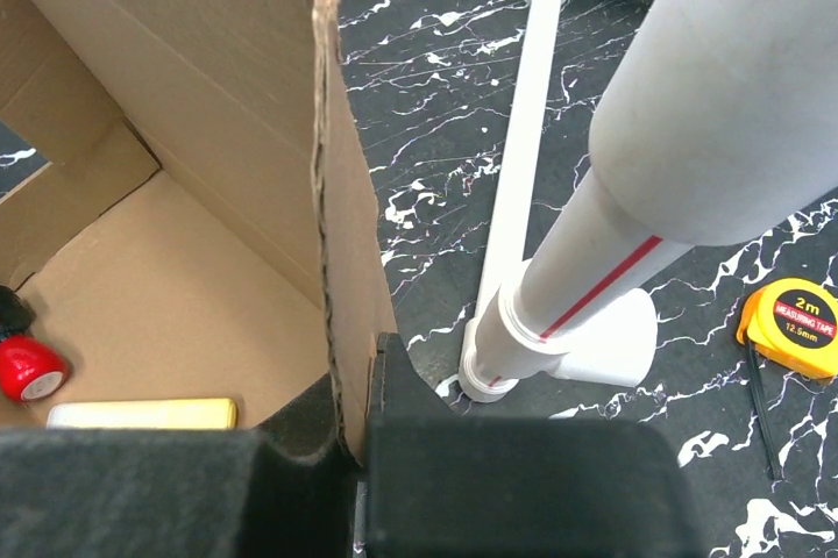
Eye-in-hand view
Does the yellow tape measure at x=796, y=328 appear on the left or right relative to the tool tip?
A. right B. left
A.

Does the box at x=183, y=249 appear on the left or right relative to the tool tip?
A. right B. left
B.

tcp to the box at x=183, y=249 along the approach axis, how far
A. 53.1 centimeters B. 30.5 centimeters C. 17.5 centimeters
C.

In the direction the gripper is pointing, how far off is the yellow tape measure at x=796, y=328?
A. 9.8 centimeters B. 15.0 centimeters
A.

